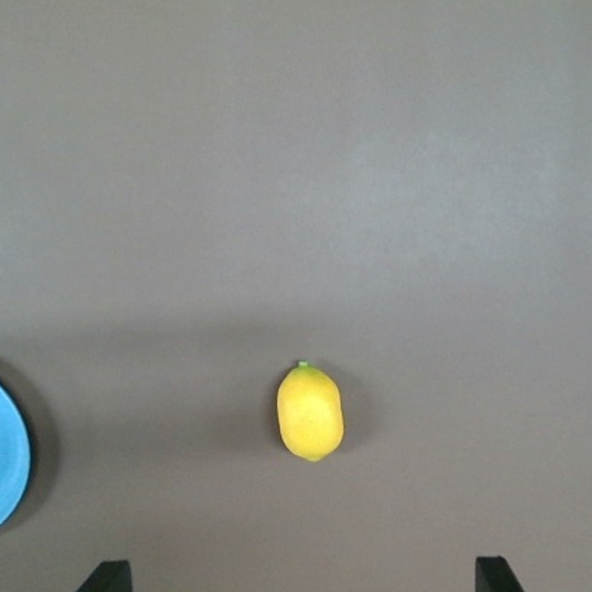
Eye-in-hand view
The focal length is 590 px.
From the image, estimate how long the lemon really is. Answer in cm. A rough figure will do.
Maybe 8 centimeters.
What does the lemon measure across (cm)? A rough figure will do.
It's about 6 centimeters across.
